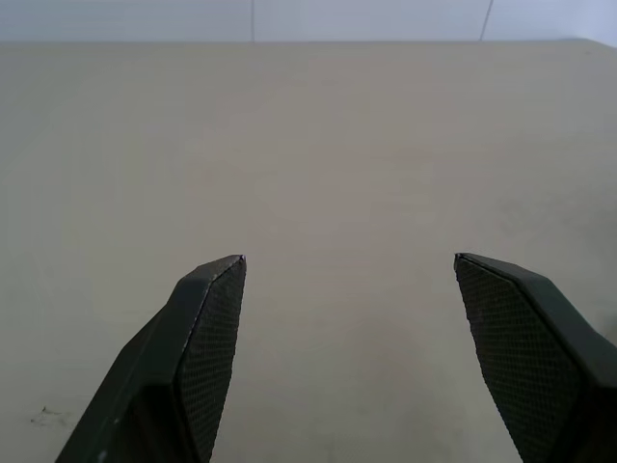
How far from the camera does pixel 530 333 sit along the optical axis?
69mm

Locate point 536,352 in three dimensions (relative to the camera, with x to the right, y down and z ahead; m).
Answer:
(0.039, 0.021, 0.068)

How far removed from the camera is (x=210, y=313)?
74 mm

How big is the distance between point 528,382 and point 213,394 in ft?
0.193

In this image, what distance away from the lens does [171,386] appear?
0.058 meters

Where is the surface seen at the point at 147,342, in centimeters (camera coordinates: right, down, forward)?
(-2.7, 1.8, 6.3)

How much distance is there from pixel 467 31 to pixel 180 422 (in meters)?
0.717

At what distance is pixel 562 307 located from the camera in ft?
0.224

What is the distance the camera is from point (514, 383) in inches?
2.94

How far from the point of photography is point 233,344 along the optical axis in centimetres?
9.1

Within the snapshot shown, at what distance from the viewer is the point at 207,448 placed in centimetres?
7.0

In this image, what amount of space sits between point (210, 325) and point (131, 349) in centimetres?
1.5

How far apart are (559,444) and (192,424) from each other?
60 mm

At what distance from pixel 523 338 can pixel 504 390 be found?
14mm

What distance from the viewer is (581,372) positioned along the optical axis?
5.8 centimetres

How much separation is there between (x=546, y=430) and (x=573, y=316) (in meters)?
0.020

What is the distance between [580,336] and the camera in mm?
63

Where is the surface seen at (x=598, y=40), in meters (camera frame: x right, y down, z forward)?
(0.501, -0.338, 0.681)
